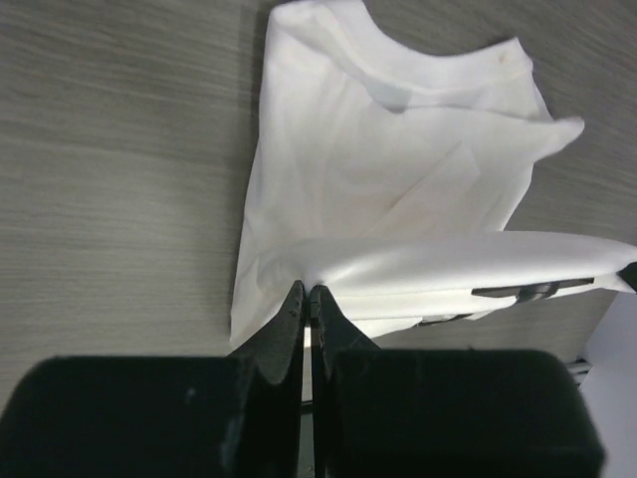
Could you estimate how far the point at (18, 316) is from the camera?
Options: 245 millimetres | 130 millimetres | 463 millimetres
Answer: 245 millimetres
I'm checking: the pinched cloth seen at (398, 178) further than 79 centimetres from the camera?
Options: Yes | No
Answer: No
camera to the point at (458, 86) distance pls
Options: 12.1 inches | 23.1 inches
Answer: 12.1 inches
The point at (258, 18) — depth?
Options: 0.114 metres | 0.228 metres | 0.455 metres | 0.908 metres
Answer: 0.228 metres
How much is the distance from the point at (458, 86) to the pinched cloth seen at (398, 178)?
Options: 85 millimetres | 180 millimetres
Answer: 85 millimetres
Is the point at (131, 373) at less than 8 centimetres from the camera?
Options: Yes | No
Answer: Yes
